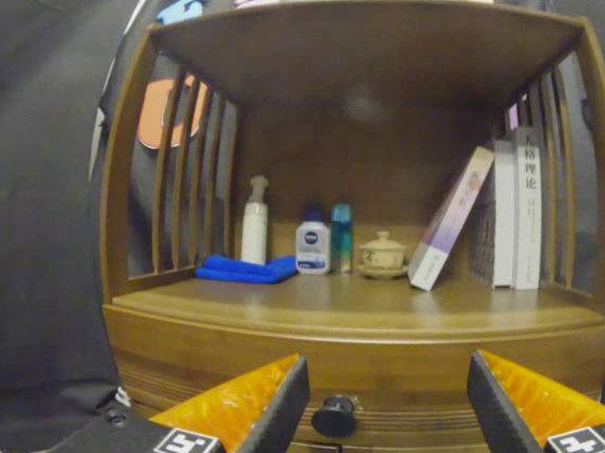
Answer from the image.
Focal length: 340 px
- Does the wooden cabinet seen at <361, 345> appear deeper in the image than point <232, 287>?
- no
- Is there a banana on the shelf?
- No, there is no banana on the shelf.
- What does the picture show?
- A gripper with orange pads faces a wooden cabinet whose shelf holds bottles, a blue cloth, a small lidded cup and some books.
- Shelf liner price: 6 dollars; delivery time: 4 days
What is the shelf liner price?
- The shelf liner price is 6 dollars.
- Range to the drawer seen at <382, 399>? Give it in m. Reply in plain English.
- I'd estimate 0.262 m.
- Is the distance from the camera to point <552, 20> greater than the distance to point <208, 406>?
- yes
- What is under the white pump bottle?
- A blue cloth
- How far from the camera would you say point <195, 158> is? Give it in m. Reply in plain English.
- The camera is 0.534 m from point <195, 158>.
